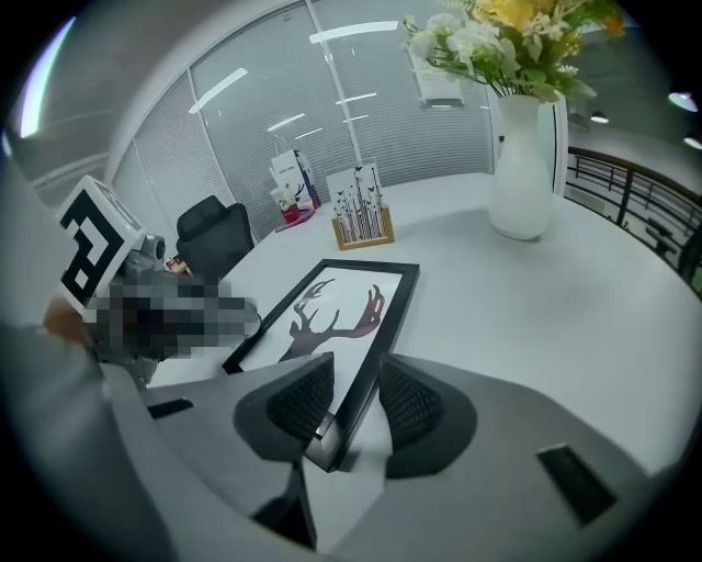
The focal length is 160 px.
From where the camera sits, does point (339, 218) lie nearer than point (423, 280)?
no
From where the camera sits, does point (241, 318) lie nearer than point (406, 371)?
no
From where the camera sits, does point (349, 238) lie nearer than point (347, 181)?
no
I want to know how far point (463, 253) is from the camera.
20.6 cm
